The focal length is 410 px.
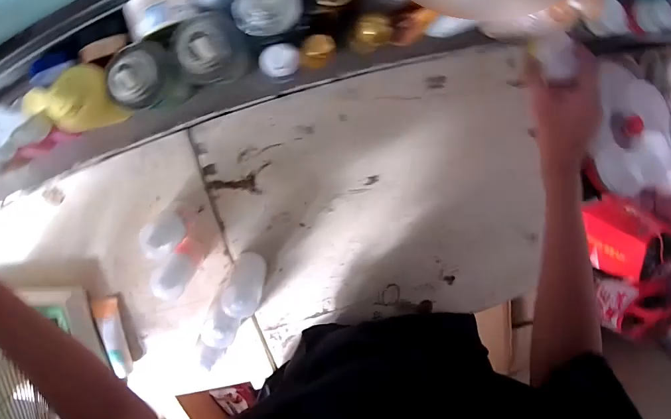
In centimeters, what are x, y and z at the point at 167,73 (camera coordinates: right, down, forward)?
(-14.5, -12.0, 32.0)

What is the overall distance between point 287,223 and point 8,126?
36.3cm

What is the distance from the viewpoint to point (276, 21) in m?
0.28

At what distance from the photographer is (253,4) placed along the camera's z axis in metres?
0.27

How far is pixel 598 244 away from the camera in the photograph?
1106 millimetres

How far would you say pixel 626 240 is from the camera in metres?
1.03

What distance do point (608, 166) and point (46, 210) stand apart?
98.8 centimetres

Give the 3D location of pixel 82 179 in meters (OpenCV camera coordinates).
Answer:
(-0.354, -0.045, 0.493)

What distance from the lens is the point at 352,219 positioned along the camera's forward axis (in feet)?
1.78

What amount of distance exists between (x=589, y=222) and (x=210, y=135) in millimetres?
1257

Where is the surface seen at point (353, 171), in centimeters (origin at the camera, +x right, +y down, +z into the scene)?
(2.3, -4.9, 52.9)

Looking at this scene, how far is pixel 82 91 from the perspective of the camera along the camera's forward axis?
29.6cm

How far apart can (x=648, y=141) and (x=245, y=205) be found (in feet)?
2.59

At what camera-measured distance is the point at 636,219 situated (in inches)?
42.51

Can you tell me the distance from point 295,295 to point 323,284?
0.142 ft

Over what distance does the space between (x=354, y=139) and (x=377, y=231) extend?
0.13 m

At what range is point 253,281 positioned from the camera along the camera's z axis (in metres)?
0.48

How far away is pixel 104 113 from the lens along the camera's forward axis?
0.33 m
